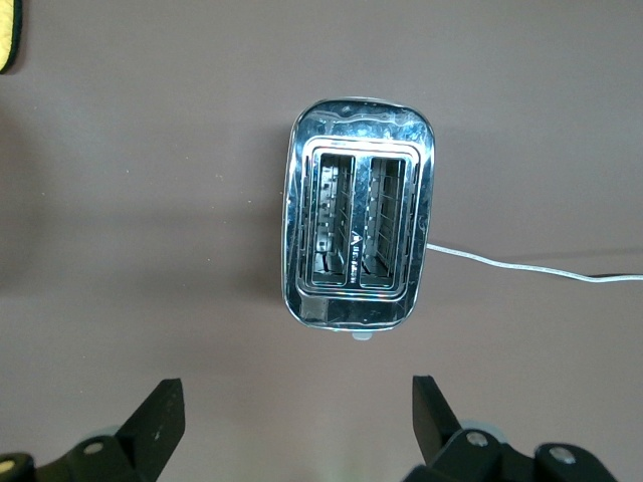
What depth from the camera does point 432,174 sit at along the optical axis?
16.04 inches

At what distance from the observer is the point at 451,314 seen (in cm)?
62.3

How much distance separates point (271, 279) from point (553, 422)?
544mm

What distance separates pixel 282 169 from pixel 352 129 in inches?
7.92

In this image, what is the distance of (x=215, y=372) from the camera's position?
2.056 ft

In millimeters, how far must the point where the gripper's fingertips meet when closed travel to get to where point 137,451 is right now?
66

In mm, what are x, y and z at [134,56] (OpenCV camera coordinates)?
(-264, -259, 536)

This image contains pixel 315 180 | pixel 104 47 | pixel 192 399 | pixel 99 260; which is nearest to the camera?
pixel 315 180

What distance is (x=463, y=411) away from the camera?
65.6 cm

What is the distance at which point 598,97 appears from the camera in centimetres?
56.8

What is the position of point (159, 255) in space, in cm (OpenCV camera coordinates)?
(-24.8, 1.9, 58.5)

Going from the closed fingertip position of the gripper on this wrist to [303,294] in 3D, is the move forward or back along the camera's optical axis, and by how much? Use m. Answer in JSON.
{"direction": "forward", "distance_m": 0.259}

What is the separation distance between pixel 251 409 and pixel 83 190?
42.8cm

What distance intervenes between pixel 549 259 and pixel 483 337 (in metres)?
0.162

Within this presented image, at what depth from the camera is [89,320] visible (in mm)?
599

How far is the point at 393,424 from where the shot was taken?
2.152ft

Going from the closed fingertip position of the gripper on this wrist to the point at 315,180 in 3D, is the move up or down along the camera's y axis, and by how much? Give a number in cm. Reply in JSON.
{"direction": "up", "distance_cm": 12.4}

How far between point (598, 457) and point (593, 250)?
37.8cm

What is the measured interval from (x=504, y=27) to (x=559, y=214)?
11.32 inches

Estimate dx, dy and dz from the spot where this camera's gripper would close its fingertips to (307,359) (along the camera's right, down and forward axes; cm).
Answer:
(-1.5, 13.0, 46.5)

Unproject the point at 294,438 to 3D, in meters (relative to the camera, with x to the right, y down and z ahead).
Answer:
(-0.049, 0.331, 0.655)

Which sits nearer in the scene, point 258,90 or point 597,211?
point 258,90

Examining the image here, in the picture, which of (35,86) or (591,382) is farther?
(591,382)

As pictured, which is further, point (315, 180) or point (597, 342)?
point (597, 342)

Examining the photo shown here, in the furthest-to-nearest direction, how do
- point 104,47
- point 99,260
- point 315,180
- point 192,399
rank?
point 192,399, point 99,260, point 104,47, point 315,180

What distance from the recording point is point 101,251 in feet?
1.895

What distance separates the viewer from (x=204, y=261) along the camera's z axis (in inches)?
23.27
